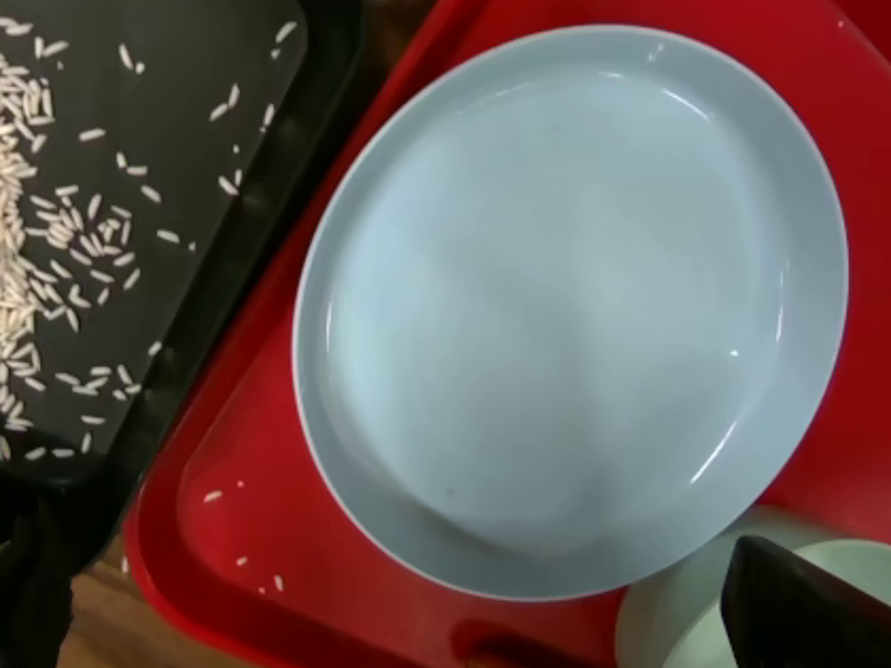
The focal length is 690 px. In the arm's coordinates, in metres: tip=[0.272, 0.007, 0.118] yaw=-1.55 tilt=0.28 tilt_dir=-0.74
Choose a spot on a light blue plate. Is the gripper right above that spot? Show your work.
Light blue plate: at (567, 308)
Where the gripper would land: (317, 348)
Error right in the image ≈ 0.085 m
Error up in the image ≈ 0.006 m
Image right, in the arm's axes = (cos(yaw), sin(yaw)) = (cos(-1.55), sin(-1.55)) = (0.021, -1.000)
Image up, in the arm's axes = (-sin(yaw), cos(yaw)) = (1.000, 0.021)
Move = error right × image right + error up × image up = 0.085 × (0.021, -1.000) + 0.006 × (1.000, 0.021) = (0.008, -0.085) m
Goal = tip + move = (0.272, 0.007) + (0.008, -0.085) = (0.280, -0.078) m
Distance to move = √(0.008² + (-0.085)²) = 0.085 m
Lined up (within 0.02 m)? 0.085 ≥ 0.02, so no
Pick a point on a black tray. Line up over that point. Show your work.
Black tray: at (204, 198)
Where the gripper would land: (317, 348)
Error right in the image ≈ -0.030 m
Error up in the image ≈ 0.044 m
Image right, in the arm's axes = (cos(yaw), sin(yaw)) = (cos(-1.55), sin(-1.55)) = (0.021, -1.000)
Image up, in the arm's axes = (-sin(yaw), cos(yaw)) = (1.000, 0.021)
Move = error right × image right + error up × image up = -0.030 × (0.021, -1.000) + 0.044 × (1.000, 0.021) = (0.043, 0.031) m
Goal = tip + move = (0.272, 0.007) + (0.043, 0.031) = (0.315, 0.038) m
Distance to move = √(0.043² + 0.031²) = 0.053 m
Lined up to begin with (within 0.02 m)? 0.053 ≥ 0.02, so no
